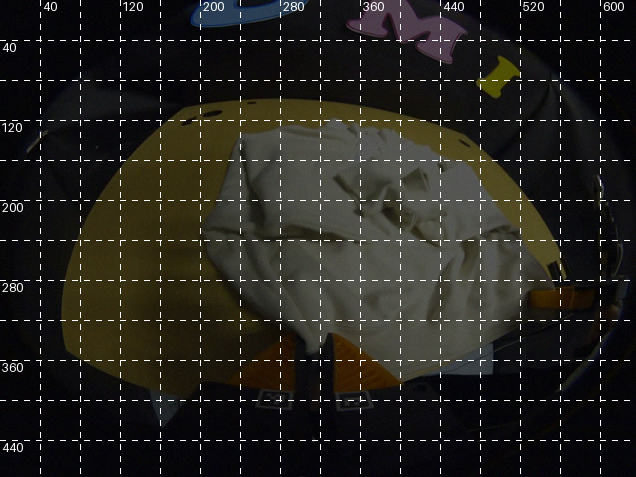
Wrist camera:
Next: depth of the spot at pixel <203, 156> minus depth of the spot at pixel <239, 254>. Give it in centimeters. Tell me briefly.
By about 12.0 cm.
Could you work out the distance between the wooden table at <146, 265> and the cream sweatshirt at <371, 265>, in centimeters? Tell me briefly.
That's roughly 24.9 cm.
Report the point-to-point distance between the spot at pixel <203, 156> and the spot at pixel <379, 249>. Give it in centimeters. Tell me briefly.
Close to 33.3 cm.
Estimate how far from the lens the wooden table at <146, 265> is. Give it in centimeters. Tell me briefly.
Roughly 18.0 cm.
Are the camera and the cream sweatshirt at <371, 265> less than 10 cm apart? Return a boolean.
False
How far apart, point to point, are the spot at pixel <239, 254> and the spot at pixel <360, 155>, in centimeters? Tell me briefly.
28.7 cm
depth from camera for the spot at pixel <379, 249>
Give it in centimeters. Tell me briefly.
Somewhere near 21.9 cm.
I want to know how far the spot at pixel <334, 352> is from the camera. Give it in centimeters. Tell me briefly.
The camera is 10.6 cm from the spot at pixel <334, 352>.
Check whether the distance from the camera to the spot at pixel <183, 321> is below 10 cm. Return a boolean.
False
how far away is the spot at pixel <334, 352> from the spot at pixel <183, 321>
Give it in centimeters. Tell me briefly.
roughly 14.4 cm
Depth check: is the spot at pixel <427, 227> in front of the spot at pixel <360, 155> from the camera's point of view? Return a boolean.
True
